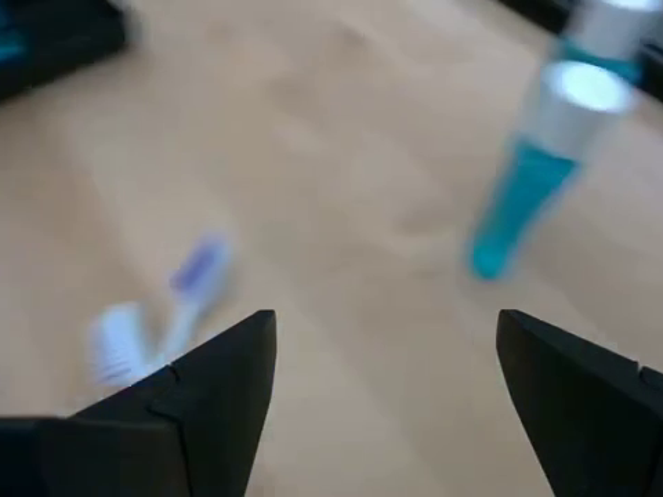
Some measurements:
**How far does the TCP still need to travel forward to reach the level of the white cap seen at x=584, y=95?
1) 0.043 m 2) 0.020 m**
1

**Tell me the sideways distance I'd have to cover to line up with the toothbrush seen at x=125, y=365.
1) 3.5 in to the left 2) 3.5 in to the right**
1

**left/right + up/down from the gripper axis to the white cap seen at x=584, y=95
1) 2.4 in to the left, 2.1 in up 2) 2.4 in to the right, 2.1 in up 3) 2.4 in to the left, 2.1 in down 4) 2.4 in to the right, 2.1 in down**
2

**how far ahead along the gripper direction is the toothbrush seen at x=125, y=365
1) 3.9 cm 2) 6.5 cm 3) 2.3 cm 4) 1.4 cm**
1

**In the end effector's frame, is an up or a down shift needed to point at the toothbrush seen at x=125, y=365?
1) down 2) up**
1

